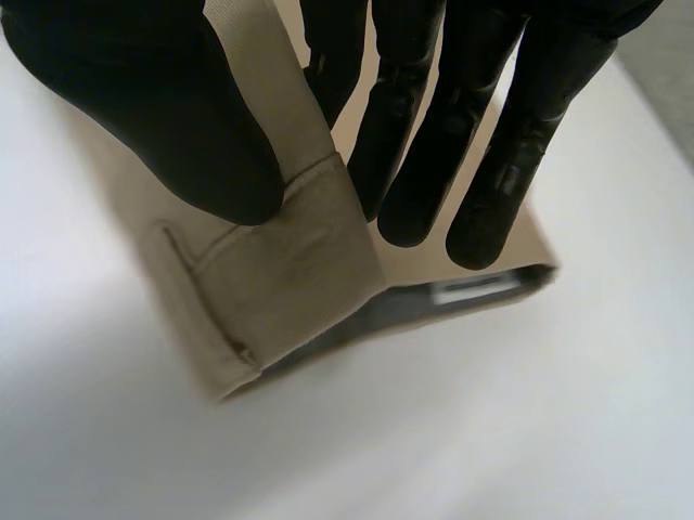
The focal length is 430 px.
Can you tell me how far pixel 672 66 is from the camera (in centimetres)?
55.5

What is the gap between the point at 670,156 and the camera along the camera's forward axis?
559 mm

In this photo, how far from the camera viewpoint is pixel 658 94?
57.5 centimetres

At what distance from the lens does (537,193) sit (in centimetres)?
42.6

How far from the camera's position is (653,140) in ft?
1.84

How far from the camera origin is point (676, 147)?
1.893 ft

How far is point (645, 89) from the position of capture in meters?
0.59

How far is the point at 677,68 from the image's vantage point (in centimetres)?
55.2

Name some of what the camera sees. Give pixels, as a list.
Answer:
- pale label (472,290)
